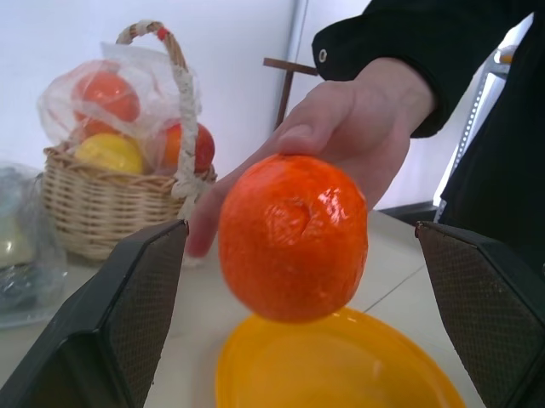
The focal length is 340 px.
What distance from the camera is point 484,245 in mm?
76

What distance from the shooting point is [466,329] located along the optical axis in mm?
78

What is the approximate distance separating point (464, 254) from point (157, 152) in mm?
327

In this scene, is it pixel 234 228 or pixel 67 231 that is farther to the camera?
pixel 67 231

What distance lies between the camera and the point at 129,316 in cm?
6.5

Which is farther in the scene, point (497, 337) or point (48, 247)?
point (48, 247)

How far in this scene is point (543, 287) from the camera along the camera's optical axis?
0.064 metres

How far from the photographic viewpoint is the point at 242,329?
296 millimetres

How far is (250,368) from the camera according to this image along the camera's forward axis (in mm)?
268

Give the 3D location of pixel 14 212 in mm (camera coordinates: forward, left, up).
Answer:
(315, 246, -7)

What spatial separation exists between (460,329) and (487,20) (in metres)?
0.282

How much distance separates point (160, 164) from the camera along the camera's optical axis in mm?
354

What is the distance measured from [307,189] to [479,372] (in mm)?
63

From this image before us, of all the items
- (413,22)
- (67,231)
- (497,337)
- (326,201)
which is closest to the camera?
(497,337)

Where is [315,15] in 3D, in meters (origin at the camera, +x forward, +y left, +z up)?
(0.843, -0.108, 0.482)

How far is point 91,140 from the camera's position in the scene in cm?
33.5

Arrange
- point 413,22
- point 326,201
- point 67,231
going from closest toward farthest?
point 326,201 → point 413,22 → point 67,231

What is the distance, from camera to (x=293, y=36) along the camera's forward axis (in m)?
0.836

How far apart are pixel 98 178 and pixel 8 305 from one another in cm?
12.6

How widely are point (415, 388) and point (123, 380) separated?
292mm

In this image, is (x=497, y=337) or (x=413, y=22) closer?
(x=497, y=337)

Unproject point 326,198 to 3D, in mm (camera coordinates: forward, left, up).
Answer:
(105, -17, 2)

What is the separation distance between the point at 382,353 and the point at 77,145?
1.225 feet
